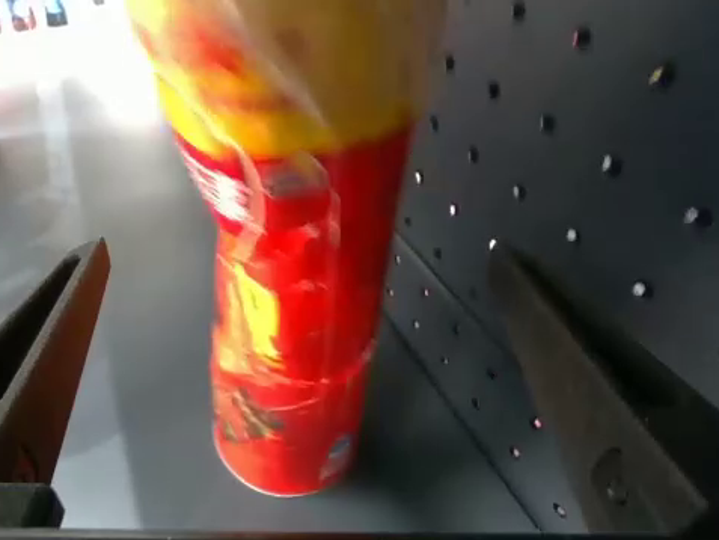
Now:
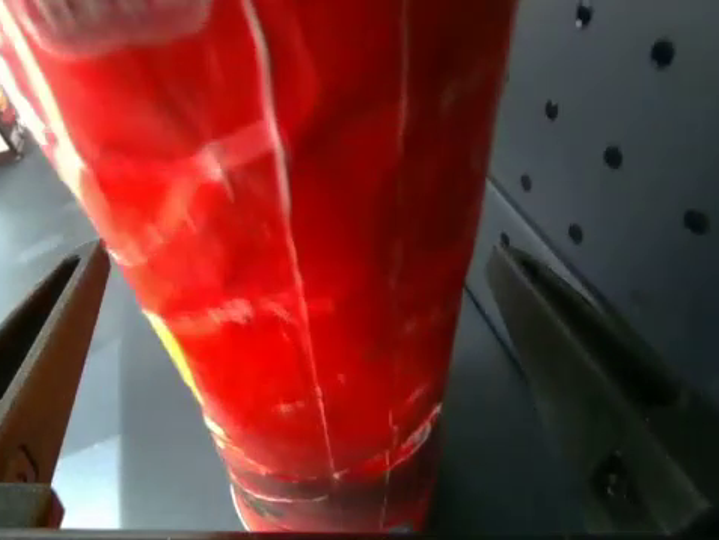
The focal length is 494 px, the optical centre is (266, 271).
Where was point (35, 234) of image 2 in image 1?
[7, 265]
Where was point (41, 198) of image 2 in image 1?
[6, 232]
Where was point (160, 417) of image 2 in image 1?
[152, 412]
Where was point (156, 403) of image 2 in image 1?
[147, 401]
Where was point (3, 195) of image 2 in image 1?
out of view
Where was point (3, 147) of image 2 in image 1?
out of view
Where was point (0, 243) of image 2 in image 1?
out of view
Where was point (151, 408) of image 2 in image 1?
[143, 405]
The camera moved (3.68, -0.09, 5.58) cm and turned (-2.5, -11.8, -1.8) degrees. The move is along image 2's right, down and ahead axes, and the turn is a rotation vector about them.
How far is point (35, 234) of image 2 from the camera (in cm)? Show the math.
Same point in image 1: (7, 265)
Lens distortion: small
Corrected for the turn = (7, 265) rotated by (2.5, 11.8, 1.8) degrees = (126, 239)
Parallax in x = 126 - 35 = 91 px
Pixels from centre = 126 - 266 = -140 px
Depth = (focal length × move right - pixels from centre × move ahead) / parallax = (494 × 3.68 - (-140) × 5.58) / 91 = (1817.92 - (-781.2)) / 91 = 2599.12 / 91 = 28.6 cm
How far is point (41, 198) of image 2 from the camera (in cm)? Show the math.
Same point in image 1: (6, 232)
Lens distortion: small
Corrected for the turn = (6, 232) rotated by (2.5, 11.8, 1.8) degrees = (125, 208)
Parallax in x = 125 - 41 = 84 px
Pixels from centre = 125 - 266 = -141 px
Depth = (focal length × move right - pixels from centre × move ahead) / parallax = (494 × 3.68 - (-141) × 5.58) / 84 = (1817.92 - (-786.78)) / 84 = 2604.7 / 84 = 31.0 cm
